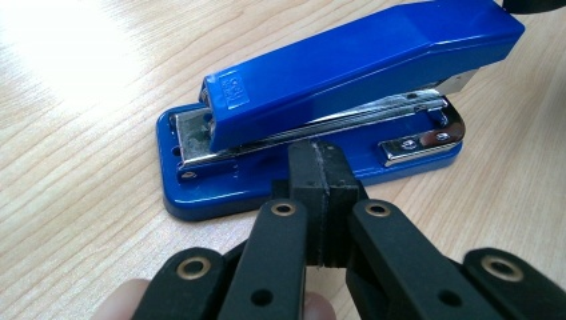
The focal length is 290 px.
From where this photo was taken, how far away is the stapler at <321, 100>? In cm, please. Digits only.
Answer:
9.2
From where this photo was taken, how far away is the spot at <290, 128>? In cm, please. Digits only.
Answer:
9.8
From where this photo was taken, how far away is the spot at <226, 230>? In cm, please. Digits only.
Answer:
10.8
From where this photo was taken, how far away is the spot at <268, 16>? In cm, please. Digits only.
Answer:
18.6
From where this photo was taken, how far away is the spot at <303, 176>? In cm, please. Digits only.
Answer:
6.6
From where this photo was taken, how far away is the spot at <495, 82>? In cm, please. Digits only.
Answer:
17.4
What depth does the camera see the spot at <405, 98> at? In cm, please. Digits only.
Answer:
12.1
How much distance separates the camera from the spot at <301, 258>? In cm, please. Digits only.
Answer:
4.3
